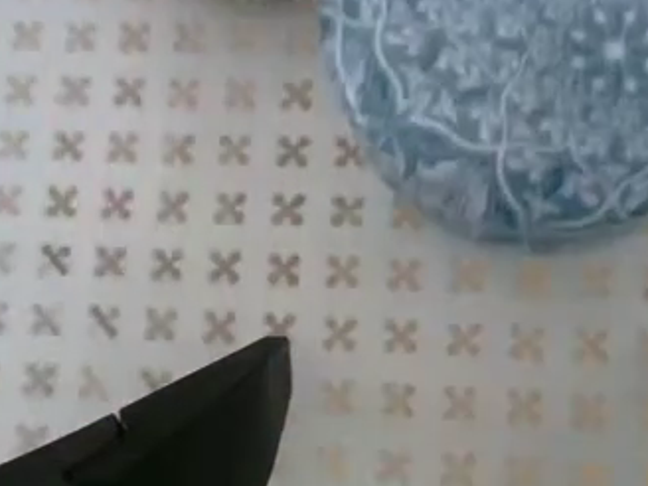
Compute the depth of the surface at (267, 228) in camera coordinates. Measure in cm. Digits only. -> 12.2
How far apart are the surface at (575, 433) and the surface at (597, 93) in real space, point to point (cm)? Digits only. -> 5.9
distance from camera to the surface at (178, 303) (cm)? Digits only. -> 12.4
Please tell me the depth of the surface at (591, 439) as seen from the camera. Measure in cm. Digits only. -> 10.3
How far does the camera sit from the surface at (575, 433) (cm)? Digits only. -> 10.4
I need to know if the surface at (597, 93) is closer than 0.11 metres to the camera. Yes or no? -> Yes
